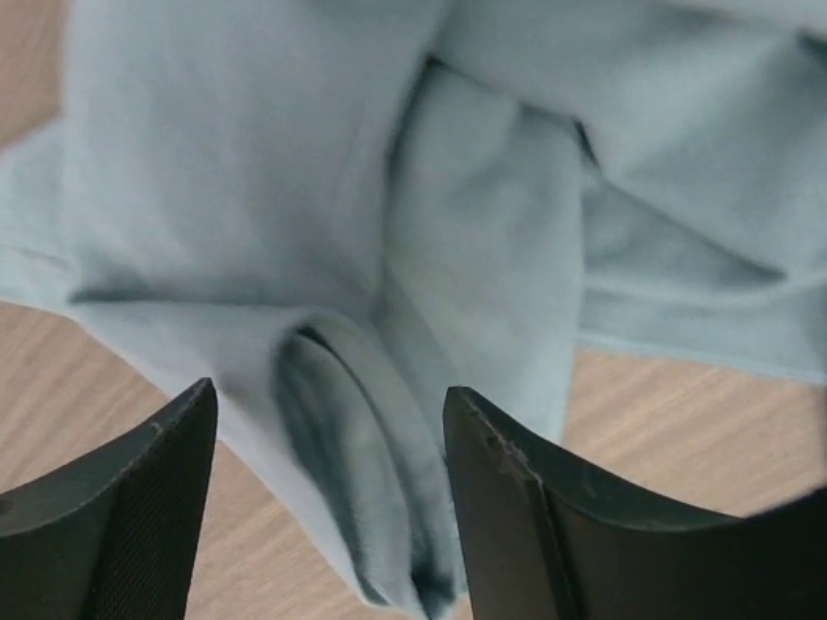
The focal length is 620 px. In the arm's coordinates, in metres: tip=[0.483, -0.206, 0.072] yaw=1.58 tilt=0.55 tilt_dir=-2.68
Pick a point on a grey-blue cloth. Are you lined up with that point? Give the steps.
Grey-blue cloth: at (345, 180)
Where the gripper would land: (358, 352)
Gap right in the image: about -0.004 m
Gap up in the image: about 0.046 m
Image right, in the arm's axes = (cos(yaw), sin(yaw)) = (cos(1.58), sin(1.58)) = (-0.009, 1.000)
Image up, in the arm's axes = (-sin(yaw), cos(yaw)) = (-1.000, -0.009)
Move = gap right * image right + gap up * image up = -0.004 * (-0.009, 1.000) + 0.046 * (-1.000, -0.009) = (-0.046, -0.004) m
Goal = tip + move = (0.483, -0.206) + (-0.046, -0.004) = (0.437, -0.210) m
Length of the move = sqrt((-0.046)^2 + (-0.004)^2) = 0.046 m
Lined up (within 0.02 m)? 0.046 >= 0.02, so no
